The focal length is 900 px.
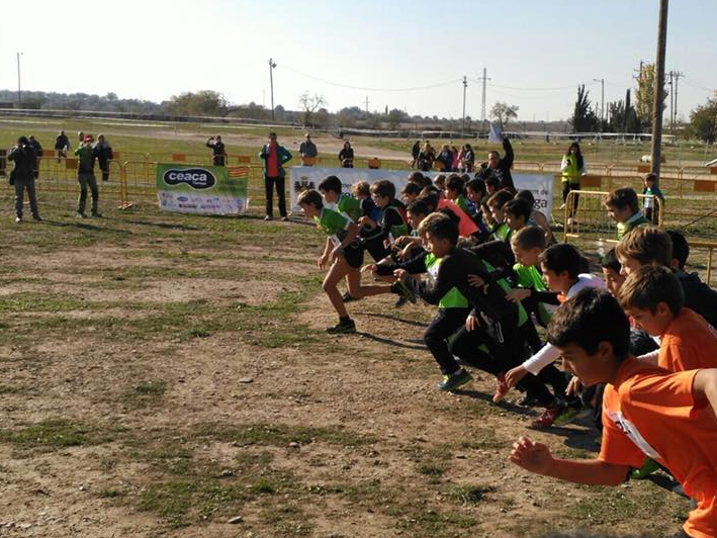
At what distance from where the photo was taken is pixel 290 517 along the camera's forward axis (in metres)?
5.66

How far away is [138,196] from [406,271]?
19.9 metres

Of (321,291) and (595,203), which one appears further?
(595,203)

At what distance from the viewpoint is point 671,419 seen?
3.40 meters

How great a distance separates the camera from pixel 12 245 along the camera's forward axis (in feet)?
57.5

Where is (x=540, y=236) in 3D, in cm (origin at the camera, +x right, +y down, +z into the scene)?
(151, -27, 749)

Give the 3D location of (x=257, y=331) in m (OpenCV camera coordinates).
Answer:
(-1.24, 0.76, 10.98)

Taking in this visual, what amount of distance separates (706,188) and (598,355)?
30095mm

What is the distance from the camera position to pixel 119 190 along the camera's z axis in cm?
2917

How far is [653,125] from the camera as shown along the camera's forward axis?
22999mm

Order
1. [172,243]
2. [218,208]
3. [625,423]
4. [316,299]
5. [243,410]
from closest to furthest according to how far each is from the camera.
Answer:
[625,423] < [243,410] < [316,299] < [172,243] < [218,208]

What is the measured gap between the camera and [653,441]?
137 inches

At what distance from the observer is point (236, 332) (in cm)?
1088

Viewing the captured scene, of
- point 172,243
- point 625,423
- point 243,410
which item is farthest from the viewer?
point 172,243

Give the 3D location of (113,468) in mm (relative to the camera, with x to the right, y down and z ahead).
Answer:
(-1763, 1438, 6426)

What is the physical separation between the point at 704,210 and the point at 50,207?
1843 cm

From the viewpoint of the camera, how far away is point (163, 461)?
6591mm

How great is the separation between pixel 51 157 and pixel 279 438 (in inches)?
1148

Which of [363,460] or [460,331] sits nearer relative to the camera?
[363,460]

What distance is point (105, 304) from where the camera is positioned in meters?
12.3

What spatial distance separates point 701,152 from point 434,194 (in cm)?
5514

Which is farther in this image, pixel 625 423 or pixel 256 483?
pixel 256 483

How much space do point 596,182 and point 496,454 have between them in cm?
2363
